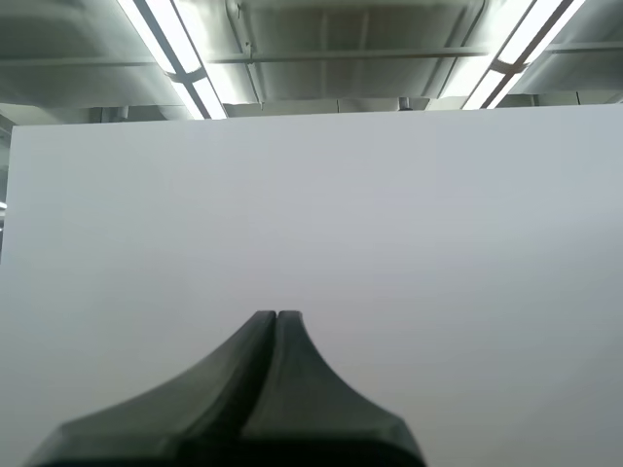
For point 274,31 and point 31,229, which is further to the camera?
point 274,31

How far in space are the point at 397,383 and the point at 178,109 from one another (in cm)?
257.4

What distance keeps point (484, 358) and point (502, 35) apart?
1982 mm

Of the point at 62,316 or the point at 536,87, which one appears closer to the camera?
the point at 62,316

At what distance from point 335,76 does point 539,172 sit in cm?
185.9

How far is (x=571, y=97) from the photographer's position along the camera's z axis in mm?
2762

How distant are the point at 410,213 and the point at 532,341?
0.256 meters

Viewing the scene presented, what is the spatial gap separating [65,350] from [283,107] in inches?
89.51

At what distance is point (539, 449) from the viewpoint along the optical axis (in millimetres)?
523

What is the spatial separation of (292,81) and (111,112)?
56.37 inches

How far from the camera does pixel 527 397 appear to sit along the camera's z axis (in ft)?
1.757

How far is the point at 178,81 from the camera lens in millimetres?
2053

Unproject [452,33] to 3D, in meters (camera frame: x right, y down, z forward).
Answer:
(0.700, -1.001, 1.939)

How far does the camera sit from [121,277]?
1.901ft

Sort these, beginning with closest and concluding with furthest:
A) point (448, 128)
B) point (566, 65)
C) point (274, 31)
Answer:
point (448, 128) → point (274, 31) → point (566, 65)

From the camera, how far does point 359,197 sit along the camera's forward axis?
59.5cm

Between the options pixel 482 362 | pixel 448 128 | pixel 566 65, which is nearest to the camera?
pixel 482 362

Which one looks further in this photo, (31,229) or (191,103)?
(191,103)

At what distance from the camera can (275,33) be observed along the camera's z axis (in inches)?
76.02

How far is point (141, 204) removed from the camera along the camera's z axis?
60.1 cm

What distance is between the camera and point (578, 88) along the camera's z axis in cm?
242.8

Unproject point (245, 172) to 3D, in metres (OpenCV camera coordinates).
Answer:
(-0.112, -0.088, 0.606)

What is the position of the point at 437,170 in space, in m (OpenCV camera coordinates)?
(0.192, -0.091, 0.601)
